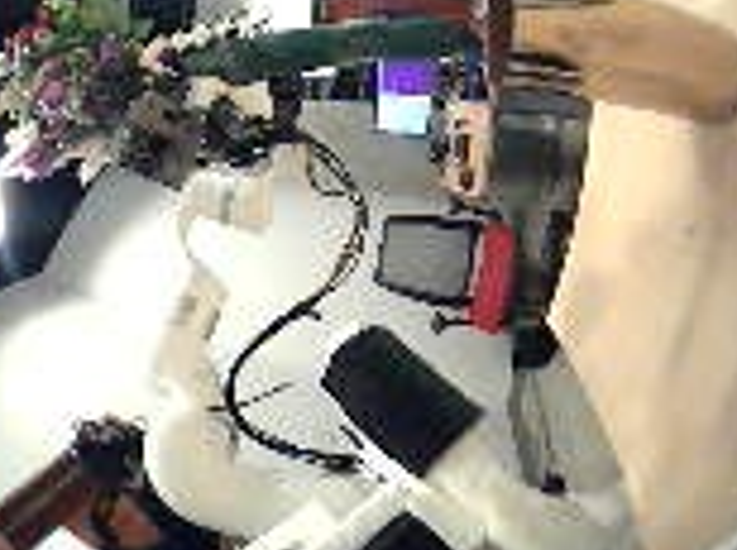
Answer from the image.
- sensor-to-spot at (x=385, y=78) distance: 1.83 m
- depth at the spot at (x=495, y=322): 1.71 m
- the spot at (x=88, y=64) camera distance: 0.25 m
